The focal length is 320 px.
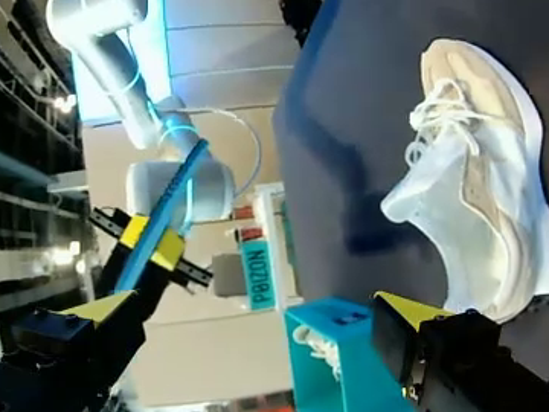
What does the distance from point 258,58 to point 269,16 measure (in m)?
0.476

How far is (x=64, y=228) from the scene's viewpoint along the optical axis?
6116 millimetres

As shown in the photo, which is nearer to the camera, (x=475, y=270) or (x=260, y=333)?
(x=475, y=270)

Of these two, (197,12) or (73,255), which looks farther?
(73,255)

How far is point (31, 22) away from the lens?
13.604ft

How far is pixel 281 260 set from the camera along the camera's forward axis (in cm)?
192.1

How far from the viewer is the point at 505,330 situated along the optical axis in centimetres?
28.1

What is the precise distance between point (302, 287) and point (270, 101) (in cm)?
170.5

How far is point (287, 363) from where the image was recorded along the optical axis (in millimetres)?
2571

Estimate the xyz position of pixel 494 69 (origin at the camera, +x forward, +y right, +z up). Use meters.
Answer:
(0.230, 0.209, 0.121)

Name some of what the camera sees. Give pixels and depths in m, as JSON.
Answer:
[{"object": "sneaker", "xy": [482, 183], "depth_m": 0.210}]

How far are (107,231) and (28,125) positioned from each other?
6.624 m

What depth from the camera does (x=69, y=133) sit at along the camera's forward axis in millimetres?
6022

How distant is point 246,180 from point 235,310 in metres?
1.031

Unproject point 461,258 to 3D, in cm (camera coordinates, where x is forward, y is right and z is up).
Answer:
(26.8, 17.8, -5.3)

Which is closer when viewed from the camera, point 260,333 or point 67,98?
point 260,333

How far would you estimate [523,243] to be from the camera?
0.198 m

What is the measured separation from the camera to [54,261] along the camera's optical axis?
5644 millimetres
